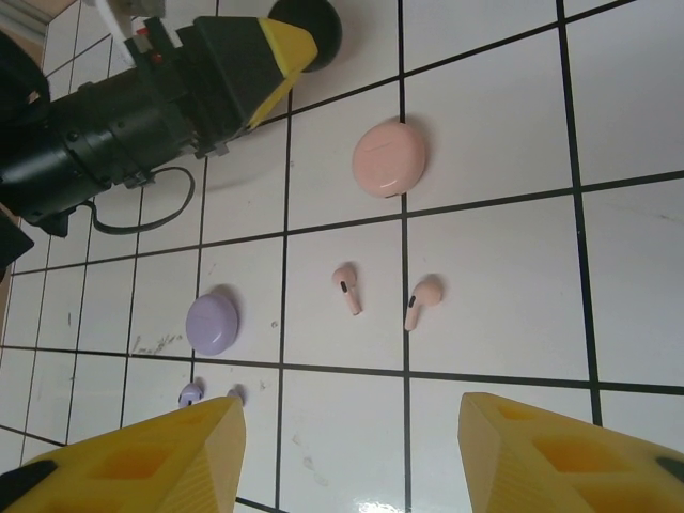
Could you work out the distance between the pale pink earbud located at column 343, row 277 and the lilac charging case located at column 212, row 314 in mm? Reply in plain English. Measured in 3D, the distance from the pale pink earbud located at column 343, row 277 to the lilac charging case located at column 212, row 314 is 119 millimeters.
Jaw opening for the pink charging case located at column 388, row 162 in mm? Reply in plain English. The width across the pink charging case located at column 388, row 162 works out to 48 millimeters.
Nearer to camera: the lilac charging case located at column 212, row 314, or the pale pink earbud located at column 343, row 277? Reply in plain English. When the lilac charging case located at column 212, row 314 and the pale pink earbud located at column 343, row 277 are compared by distance to the camera, the closer is the pale pink earbud.
